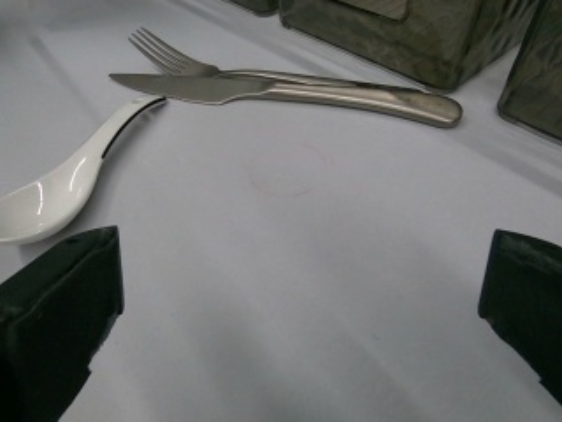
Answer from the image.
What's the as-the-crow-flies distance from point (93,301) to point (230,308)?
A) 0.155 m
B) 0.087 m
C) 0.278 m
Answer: B
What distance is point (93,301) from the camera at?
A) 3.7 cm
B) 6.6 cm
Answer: B
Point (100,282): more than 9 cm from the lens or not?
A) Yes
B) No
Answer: B
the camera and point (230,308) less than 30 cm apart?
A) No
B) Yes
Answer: B
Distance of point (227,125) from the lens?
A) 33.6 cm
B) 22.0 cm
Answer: B
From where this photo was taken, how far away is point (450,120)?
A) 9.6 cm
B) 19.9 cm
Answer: B
